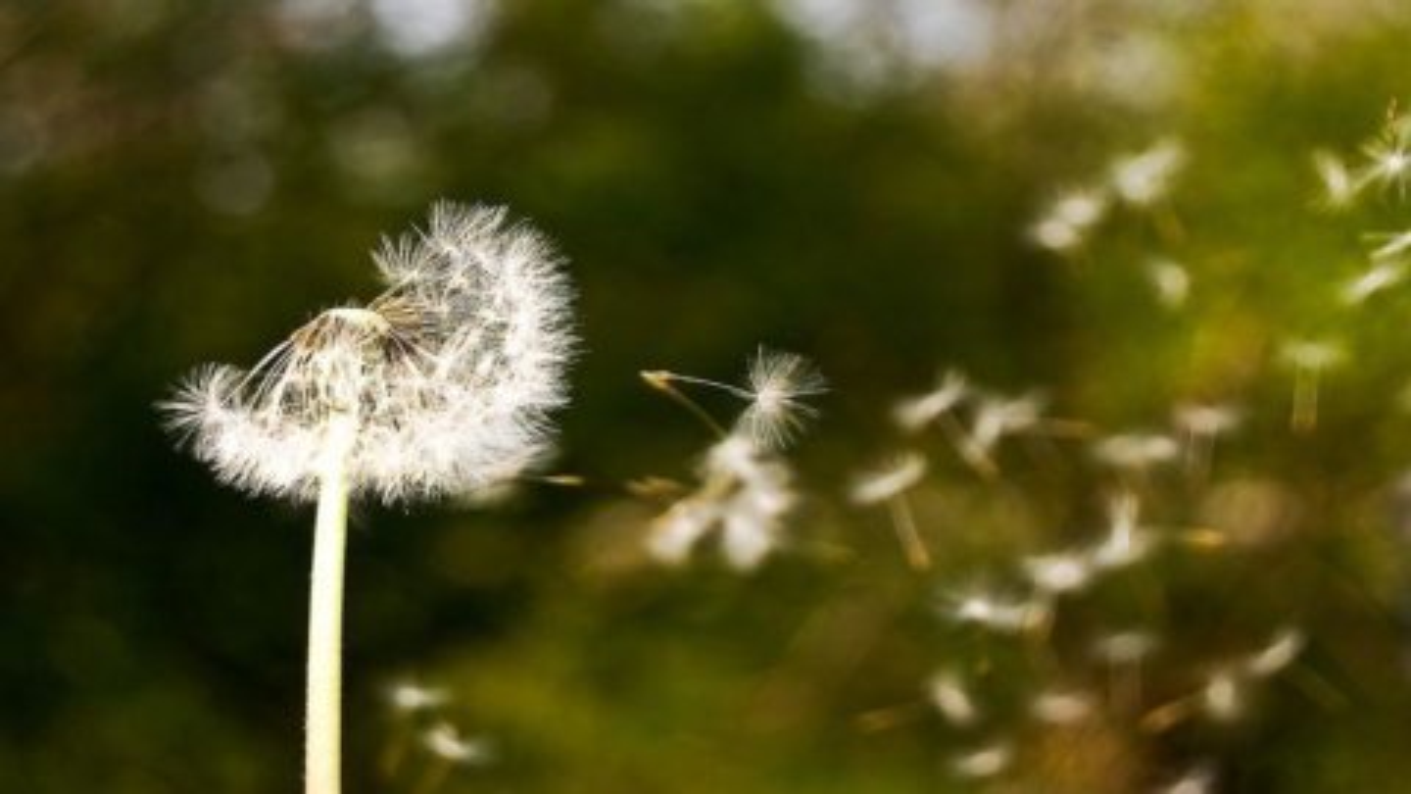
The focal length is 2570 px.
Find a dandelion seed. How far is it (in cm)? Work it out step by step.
Pixel: (762, 395)
Opposite edges: (642, 374), (824, 392)
Span in the image = √((824 − 642)² + (392 − 374)²) = 183 px
Physical span ≈ 1.8 cm
Distance from the camera = focal length × physical span ÷ span in the image = 2570 × 1.8 ÷ 183 = 25.3 cm
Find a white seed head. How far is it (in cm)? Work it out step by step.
Pixel: (404, 372)
Opposite edges: (204, 460), (568, 298)
Span in the image = √((568 − 204)² + (460 − 298)²) = 398 px
Physical span ≈ 3.4 cm
Distance from the camera = focal length × physical span ÷ span in the image = 2570 × 3.4 ÷ 398 = 22.0 cm
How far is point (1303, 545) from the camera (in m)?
0.330
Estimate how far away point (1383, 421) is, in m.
0.327
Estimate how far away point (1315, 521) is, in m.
0.331
